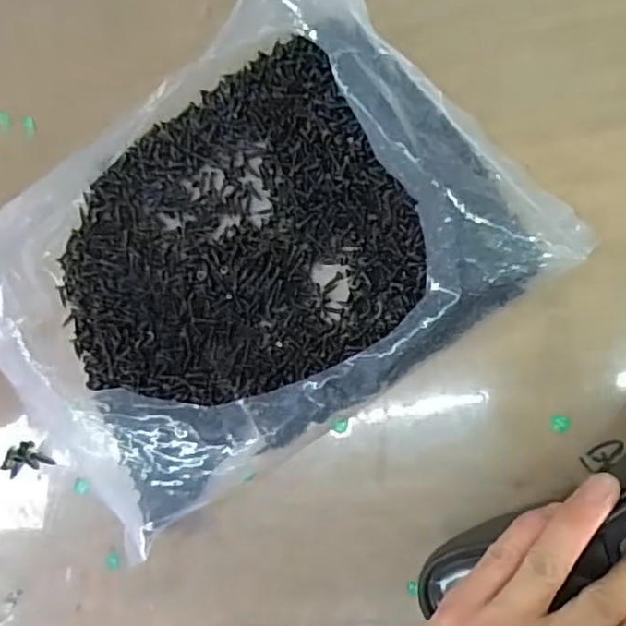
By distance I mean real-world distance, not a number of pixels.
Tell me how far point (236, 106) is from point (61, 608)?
32.0cm

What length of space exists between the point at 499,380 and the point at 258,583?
18.4cm

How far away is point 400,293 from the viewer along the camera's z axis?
0.342 meters

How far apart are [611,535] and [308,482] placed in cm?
16.9

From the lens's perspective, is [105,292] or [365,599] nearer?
[365,599]

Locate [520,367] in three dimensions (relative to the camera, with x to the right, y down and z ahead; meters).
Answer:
(0.112, 0.029, 0.323)

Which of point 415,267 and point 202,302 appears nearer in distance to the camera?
point 415,267

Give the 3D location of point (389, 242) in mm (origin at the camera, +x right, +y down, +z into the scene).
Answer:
(43, -38, 344)

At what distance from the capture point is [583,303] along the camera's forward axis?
31.7cm

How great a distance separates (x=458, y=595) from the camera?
0.249 meters

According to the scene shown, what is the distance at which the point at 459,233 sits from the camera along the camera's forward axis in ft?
1.025

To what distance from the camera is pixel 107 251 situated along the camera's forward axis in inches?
15.84

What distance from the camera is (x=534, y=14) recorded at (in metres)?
0.341

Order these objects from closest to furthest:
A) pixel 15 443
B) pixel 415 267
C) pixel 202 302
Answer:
pixel 415 267 → pixel 202 302 → pixel 15 443

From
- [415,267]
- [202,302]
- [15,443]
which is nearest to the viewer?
[415,267]

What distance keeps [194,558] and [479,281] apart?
0.235m

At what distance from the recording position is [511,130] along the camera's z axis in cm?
33.9

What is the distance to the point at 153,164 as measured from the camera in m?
0.398

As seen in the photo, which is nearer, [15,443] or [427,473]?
[427,473]

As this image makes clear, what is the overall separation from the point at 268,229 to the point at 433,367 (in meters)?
0.124

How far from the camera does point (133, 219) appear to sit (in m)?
0.402

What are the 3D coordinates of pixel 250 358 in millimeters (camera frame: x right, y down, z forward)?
(-34, 28, 367)

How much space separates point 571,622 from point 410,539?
122 mm
